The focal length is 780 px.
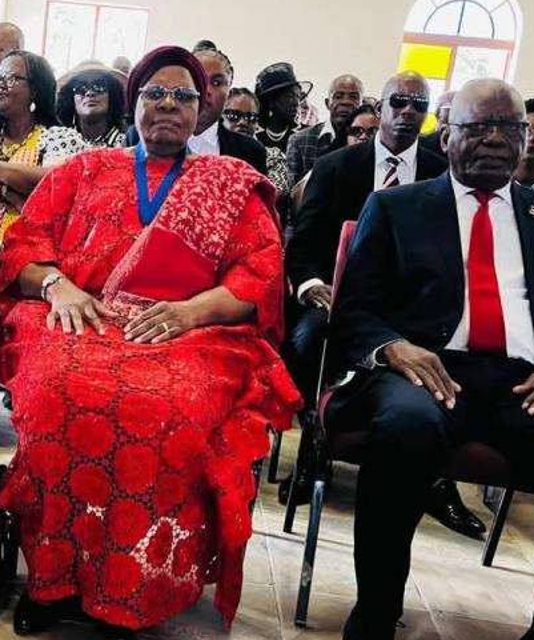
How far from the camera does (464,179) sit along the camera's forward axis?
6.94 feet

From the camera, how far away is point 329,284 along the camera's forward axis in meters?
2.78

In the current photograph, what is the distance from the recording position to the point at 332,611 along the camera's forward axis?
2019 mm

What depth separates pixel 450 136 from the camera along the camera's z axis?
2130mm

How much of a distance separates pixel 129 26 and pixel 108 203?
8621mm

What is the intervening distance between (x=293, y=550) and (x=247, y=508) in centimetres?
71

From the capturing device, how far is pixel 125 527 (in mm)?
1622

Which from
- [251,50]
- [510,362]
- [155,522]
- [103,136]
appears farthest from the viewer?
[251,50]

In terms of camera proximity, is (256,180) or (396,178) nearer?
(256,180)

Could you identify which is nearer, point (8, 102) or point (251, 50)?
point (8, 102)

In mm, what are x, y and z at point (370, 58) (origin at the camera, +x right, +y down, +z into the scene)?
(1288, -3231, 9781)

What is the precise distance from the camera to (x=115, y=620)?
1.62m

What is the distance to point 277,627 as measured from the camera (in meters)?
1.90

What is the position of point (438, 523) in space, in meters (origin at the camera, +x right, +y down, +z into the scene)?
(0.62, 0.73, 2.76)

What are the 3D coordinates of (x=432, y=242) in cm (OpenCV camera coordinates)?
(43, -20, 203)

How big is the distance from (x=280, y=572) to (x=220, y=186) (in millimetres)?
1094

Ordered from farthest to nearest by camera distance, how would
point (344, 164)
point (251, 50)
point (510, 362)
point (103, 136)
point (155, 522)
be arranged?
point (251, 50) > point (103, 136) > point (344, 164) > point (510, 362) > point (155, 522)

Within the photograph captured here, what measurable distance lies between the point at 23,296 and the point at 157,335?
17.5 inches

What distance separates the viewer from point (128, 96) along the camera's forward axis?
2.25 metres

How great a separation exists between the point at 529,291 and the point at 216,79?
1.86 metres

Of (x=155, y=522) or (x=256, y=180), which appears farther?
(x=256, y=180)

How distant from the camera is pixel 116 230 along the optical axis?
6.76 feet

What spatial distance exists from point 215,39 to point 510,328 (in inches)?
339
